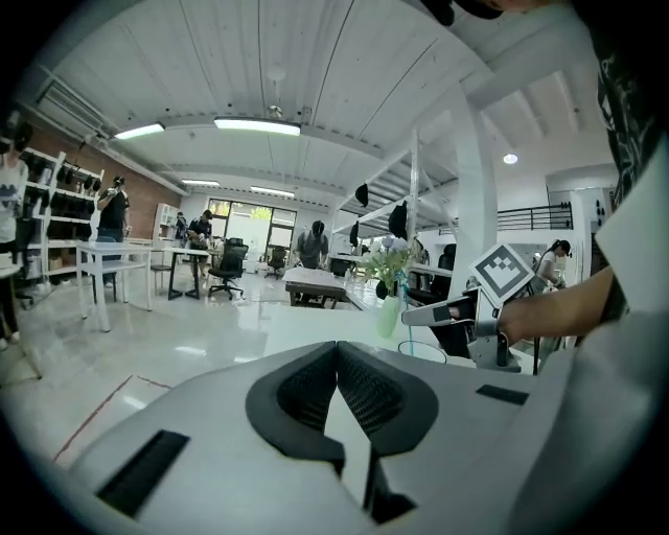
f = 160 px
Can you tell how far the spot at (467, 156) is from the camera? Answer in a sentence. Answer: The estimated depth of the spot at (467, 156) from the camera is 37.3 inches.
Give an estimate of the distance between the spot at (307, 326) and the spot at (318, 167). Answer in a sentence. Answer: As the crow flies, the spot at (307, 326) to the spot at (318, 167) is 160.7 inches.
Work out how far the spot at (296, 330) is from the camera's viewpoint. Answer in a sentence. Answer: The distance between the camera and the spot at (296, 330) comes out to 17.5 inches.
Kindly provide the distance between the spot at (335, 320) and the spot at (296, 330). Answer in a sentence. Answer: The straight-line distance between the spot at (335, 320) and the spot at (296, 330) is 7.0 inches.
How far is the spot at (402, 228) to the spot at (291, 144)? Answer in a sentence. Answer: The vector from the spot at (402, 228) to the spot at (291, 144) has a length of 124.1 inches.
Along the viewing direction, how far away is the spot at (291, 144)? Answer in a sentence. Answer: The estimated depth of the spot at (291, 144) from the camera is 108.4 inches.
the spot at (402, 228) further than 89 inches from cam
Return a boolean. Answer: false
